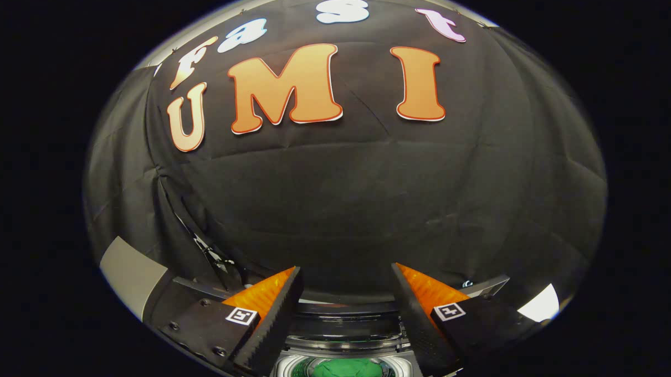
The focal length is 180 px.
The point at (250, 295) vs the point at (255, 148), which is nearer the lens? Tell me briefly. Should be the point at (250, 295).
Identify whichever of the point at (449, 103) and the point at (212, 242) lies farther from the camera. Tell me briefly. The point at (212, 242).
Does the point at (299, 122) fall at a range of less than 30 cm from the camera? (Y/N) N.
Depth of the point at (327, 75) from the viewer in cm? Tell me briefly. About 43.8 cm from the camera.
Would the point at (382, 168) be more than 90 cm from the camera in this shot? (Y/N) N.
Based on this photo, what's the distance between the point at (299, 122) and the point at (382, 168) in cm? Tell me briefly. Approximately 30.9 cm.
